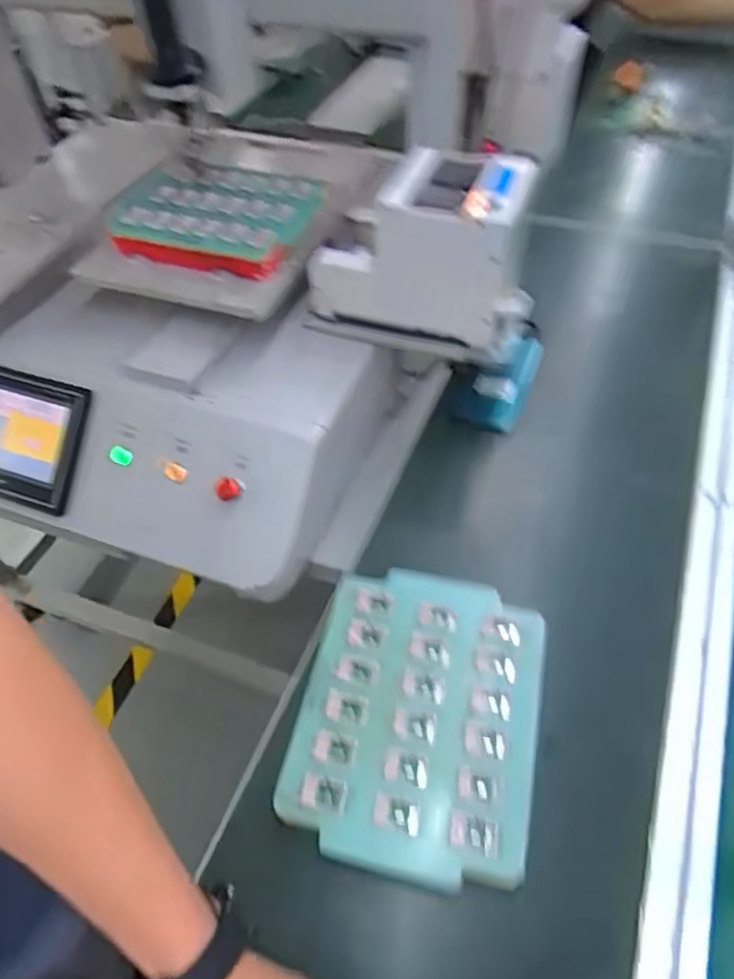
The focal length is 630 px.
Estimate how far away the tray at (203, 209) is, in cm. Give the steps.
Edges: (117, 200), (308, 225)
Physical size ≈ 22.2 cm
Size in pixels = √((308 - 117)² + (225 - 200)²) = 193 px
Distance = focal length · physical size / size in pixels = 630 · 22.2 / 193 = 72.5 cm
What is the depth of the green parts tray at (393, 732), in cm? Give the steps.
Edges: (409, 570), (409, 881)
Physical size ≈ 24.6 cm
Size in pixels = 881 - 570 = 311 px
Distance = focal length · physical size / size in pixels = 630 · 24.6 / 311 = 49.8 cm
